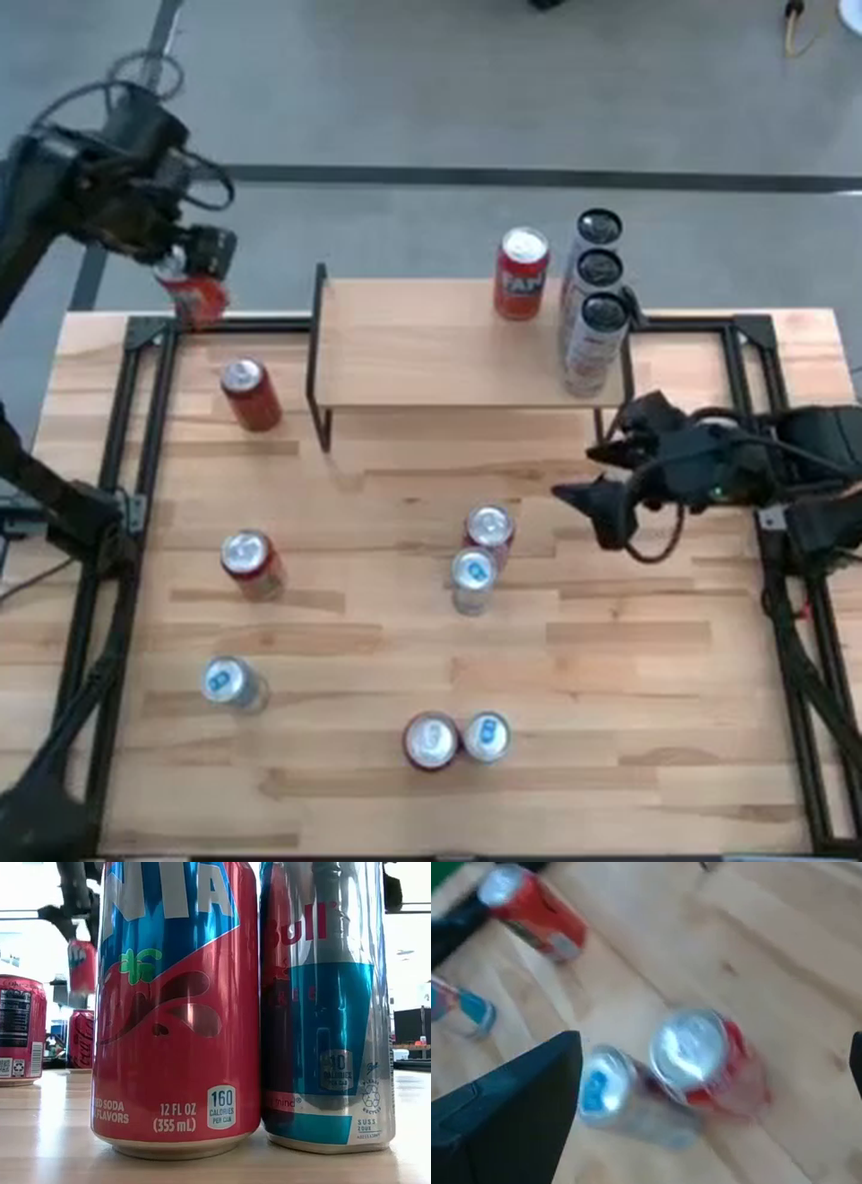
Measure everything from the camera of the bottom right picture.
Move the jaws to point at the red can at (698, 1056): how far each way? You'd go 4 millimeters to the left and 77 millimeters down.
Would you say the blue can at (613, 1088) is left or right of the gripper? It's left for the blue can at (613, 1088).
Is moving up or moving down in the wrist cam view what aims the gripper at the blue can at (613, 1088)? I'd say down.
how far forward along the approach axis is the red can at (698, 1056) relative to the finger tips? The red can at (698, 1056): 129 millimeters.
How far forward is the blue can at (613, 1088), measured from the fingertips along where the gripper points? 122 millimeters forward.
